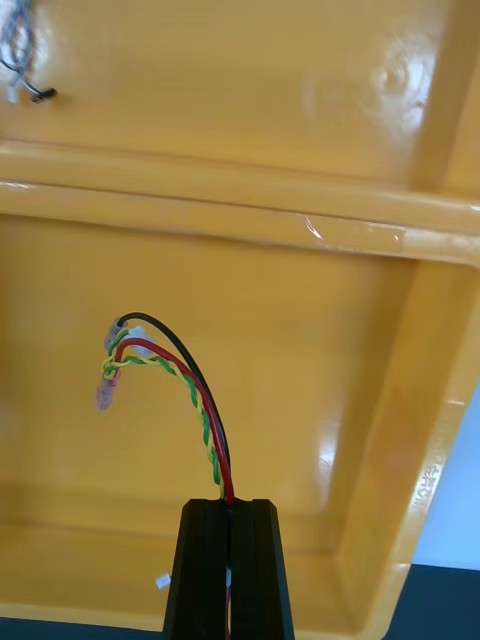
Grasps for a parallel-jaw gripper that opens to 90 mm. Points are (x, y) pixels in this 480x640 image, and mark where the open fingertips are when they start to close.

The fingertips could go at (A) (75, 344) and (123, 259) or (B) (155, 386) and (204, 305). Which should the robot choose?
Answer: B

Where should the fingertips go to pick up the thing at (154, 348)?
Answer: [[85, 379], [226, 334]]

